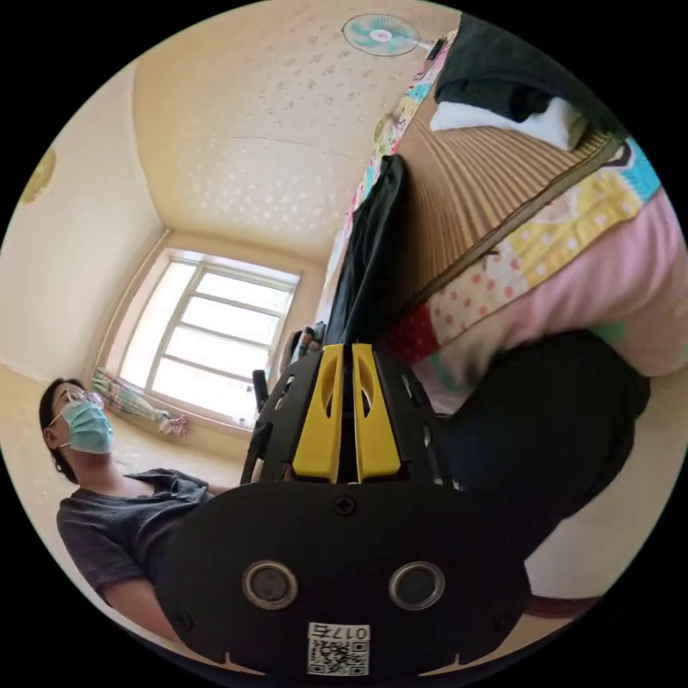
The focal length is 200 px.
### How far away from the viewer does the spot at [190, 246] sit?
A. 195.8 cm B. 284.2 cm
A

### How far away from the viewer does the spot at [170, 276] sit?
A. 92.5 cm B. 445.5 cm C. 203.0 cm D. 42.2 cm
C

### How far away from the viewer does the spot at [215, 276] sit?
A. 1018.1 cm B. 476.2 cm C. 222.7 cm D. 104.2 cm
C

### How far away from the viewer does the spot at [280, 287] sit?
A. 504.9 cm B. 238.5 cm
B

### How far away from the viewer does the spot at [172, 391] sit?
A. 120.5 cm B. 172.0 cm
B

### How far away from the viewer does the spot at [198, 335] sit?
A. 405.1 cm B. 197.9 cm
B

